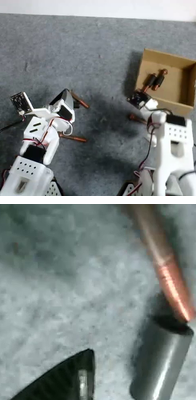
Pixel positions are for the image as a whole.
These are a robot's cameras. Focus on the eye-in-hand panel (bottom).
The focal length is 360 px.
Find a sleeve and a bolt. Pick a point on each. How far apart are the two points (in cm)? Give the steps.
Sleeve: at (161, 361), depth ≈ 14.6 cm
Bolt: at (141, 213), depth ≈ 13.4 cm
Gap in the image plane ≈ 5.8 cm
Depth gap = 14.6 − 13.4 = 1.2 cm
Total distance = √(gap in the image plane² + depth gap²) = √(5.8² + 1.2²) = 5.9 cm
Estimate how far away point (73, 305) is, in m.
0.145
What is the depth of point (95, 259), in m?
0.141
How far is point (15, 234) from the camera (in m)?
0.134
